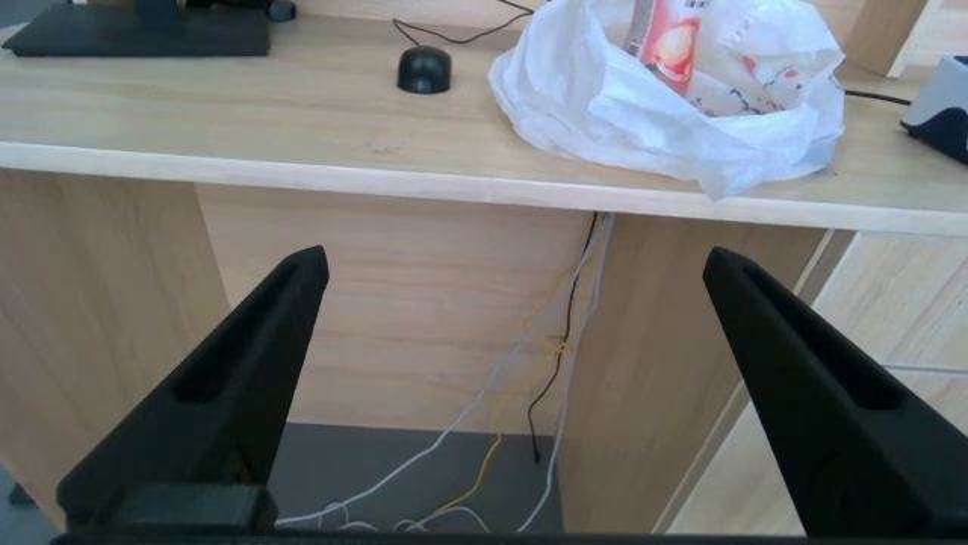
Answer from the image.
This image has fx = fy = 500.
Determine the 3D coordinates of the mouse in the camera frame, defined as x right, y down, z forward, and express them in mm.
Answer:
(-54, -197, 456)
